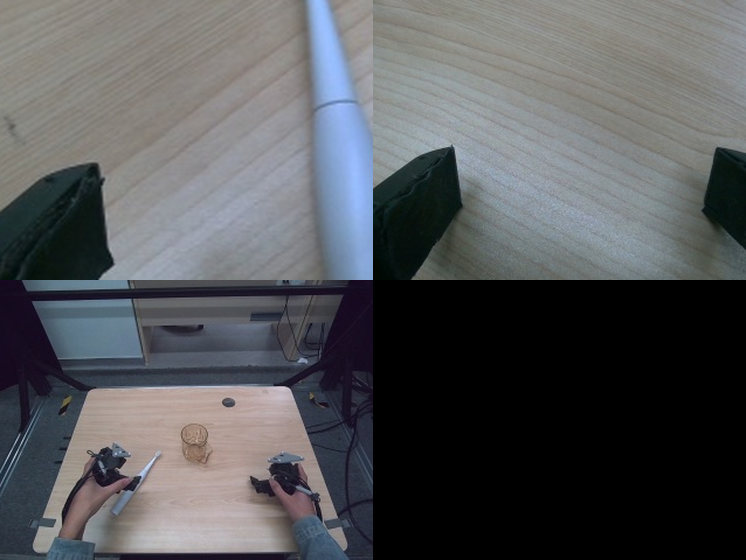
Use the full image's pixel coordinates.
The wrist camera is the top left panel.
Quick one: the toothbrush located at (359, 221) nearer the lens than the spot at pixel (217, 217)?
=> Yes.
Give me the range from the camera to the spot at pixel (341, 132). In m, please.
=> 0.140
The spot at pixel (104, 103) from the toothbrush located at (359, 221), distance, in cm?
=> 10.9
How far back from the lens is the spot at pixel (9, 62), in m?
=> 0.202
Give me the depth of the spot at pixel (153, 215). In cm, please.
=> 16.6
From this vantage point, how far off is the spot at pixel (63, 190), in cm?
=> 8.4
